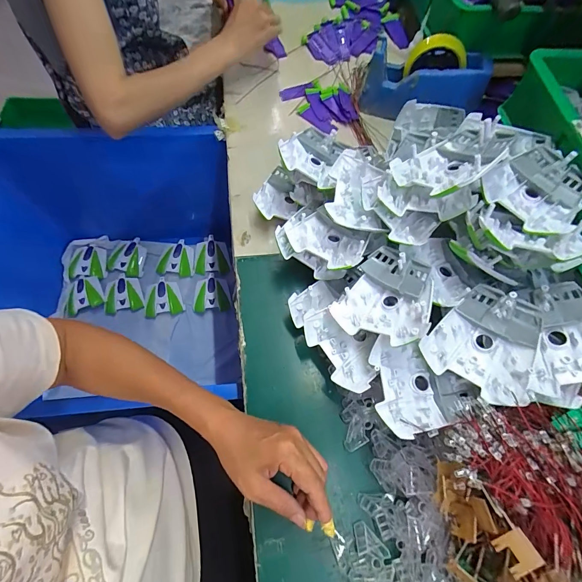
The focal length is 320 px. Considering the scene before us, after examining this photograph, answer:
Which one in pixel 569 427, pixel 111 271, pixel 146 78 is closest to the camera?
pixel 569 427

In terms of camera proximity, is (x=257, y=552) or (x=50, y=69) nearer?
(x=257, y=552)

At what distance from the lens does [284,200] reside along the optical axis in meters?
0.471

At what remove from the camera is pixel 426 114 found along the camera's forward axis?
0.463 metres

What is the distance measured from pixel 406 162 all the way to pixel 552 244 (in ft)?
0.557

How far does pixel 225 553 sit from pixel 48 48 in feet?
2.908

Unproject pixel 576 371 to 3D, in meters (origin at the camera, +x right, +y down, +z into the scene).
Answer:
(0.283, 0.080, 0.314)

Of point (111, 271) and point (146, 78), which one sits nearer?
point (146, 78)

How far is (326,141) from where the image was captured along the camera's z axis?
45.5 cm

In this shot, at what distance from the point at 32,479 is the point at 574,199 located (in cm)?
54.9

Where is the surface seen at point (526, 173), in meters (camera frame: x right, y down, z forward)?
(0.262, -0.131, 0.353)

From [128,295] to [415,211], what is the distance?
70.8 centimetres

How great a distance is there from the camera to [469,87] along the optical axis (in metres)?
0.507

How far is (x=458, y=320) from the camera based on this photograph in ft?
1.124

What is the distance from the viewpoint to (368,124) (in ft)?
1.878

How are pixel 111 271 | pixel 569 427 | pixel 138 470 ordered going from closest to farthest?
1. pixel 569 427
2. pixel 138 470
3. pixel 111 271

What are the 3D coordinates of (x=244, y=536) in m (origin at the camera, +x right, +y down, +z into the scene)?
(-0.073, 0.381, 0.493)

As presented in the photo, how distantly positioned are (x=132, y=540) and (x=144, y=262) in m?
0.653

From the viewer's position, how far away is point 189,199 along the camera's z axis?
68.1 cm

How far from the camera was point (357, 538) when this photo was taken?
32.2 centimetres

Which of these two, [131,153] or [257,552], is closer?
[257,552]

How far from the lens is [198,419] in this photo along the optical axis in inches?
12.90

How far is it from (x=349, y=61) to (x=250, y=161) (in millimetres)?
283
